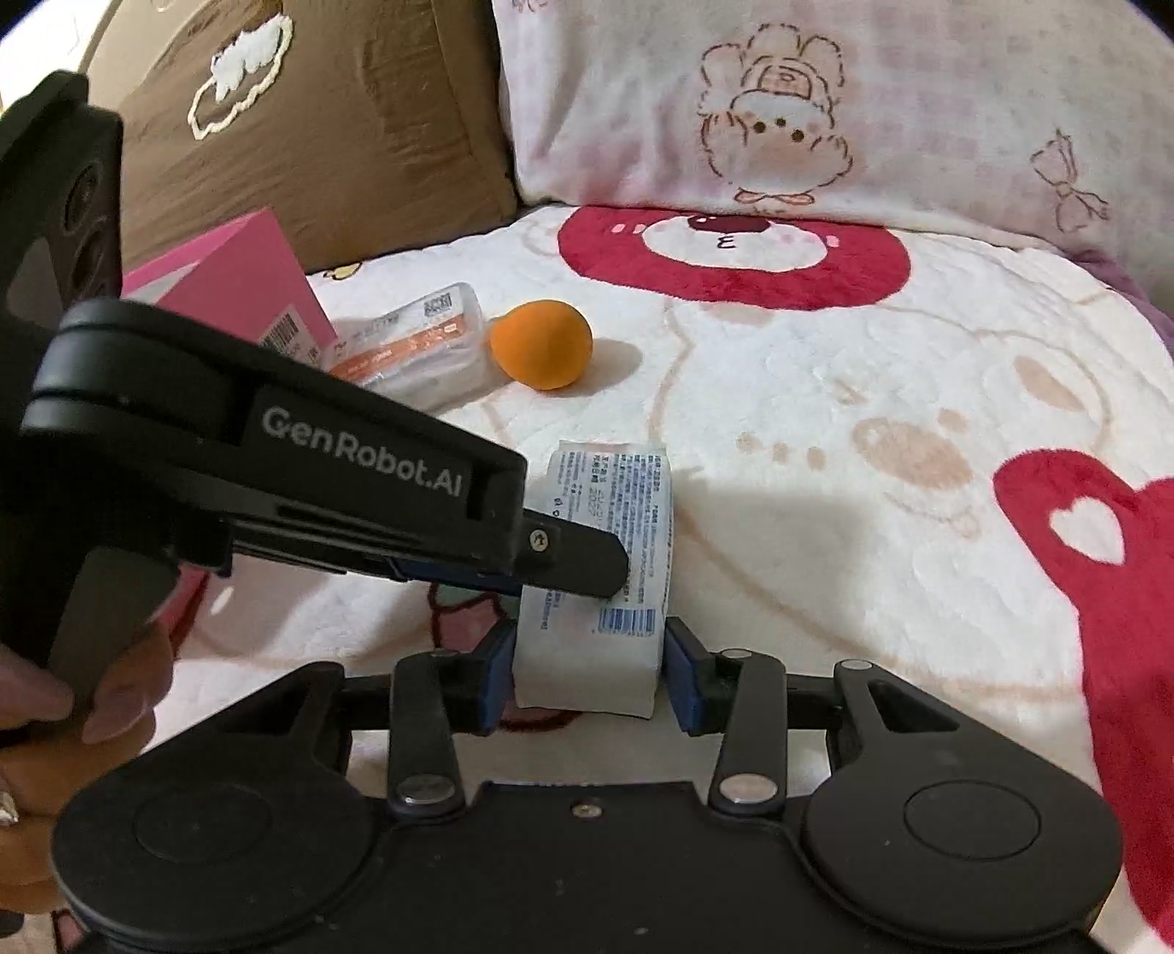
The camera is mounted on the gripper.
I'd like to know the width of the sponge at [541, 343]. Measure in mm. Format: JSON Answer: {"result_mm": 45}
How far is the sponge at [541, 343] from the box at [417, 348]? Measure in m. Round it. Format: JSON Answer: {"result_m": 0.06}
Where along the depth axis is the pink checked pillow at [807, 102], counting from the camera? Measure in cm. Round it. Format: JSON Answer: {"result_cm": 24}
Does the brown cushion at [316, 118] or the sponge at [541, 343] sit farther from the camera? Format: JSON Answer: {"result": "brown cushion"}
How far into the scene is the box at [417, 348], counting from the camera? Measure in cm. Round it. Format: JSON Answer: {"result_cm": 23}
